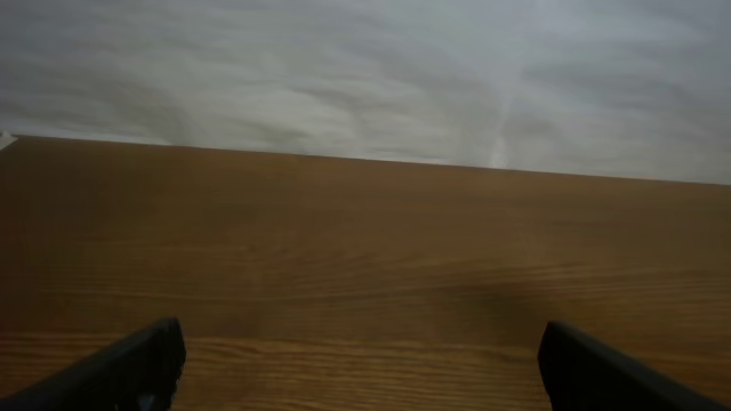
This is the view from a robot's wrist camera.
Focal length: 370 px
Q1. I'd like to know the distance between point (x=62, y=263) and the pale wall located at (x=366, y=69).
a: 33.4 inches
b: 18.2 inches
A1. b

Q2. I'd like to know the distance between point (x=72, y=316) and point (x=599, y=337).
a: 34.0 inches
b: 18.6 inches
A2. b

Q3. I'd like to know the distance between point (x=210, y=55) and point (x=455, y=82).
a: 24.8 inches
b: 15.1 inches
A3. b

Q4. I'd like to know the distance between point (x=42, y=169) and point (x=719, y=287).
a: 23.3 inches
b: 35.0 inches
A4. b

